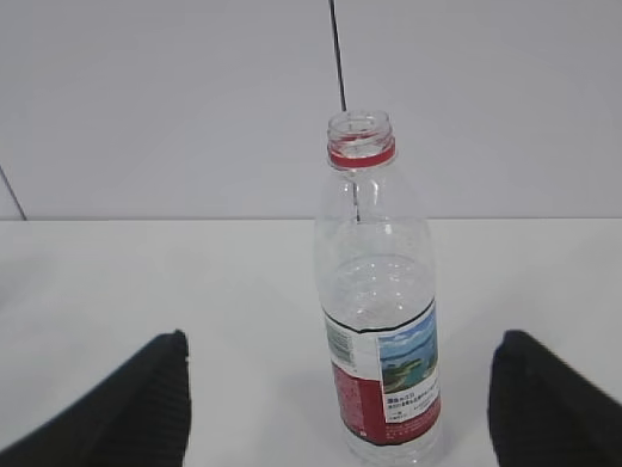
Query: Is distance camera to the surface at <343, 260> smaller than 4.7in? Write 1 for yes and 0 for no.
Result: 0
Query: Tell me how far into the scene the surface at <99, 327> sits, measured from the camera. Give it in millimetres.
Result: 527mm, roughly.
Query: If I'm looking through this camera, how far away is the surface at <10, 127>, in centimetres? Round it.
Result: Depth: 65cm.
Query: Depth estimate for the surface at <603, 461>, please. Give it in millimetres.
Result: 75mm, roughly.
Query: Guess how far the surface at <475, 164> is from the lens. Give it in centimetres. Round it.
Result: Approximately 55cm.
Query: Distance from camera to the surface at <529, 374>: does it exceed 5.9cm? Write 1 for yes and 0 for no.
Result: 1
